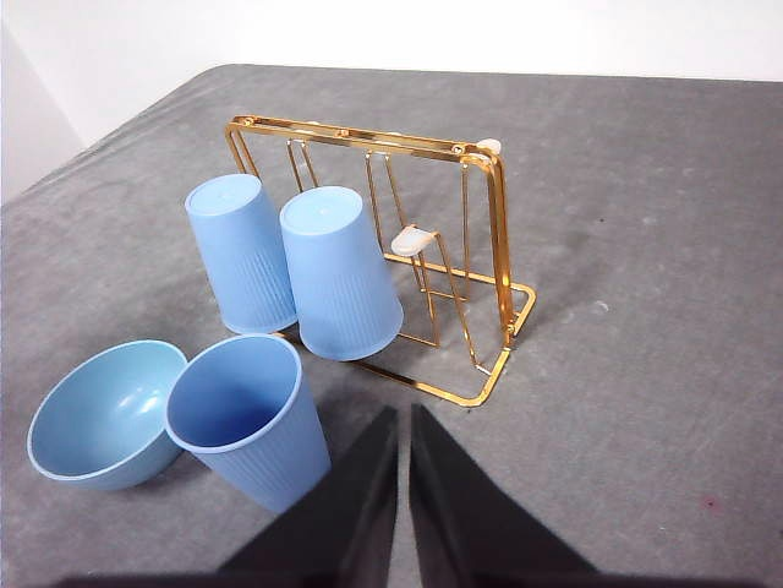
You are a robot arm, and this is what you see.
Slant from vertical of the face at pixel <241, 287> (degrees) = 11 deg
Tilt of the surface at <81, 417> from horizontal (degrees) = 62 deg
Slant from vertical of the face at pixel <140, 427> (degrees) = 76 deg
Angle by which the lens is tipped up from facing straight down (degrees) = 47 deg
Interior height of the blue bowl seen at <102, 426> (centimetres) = 5 centimetres
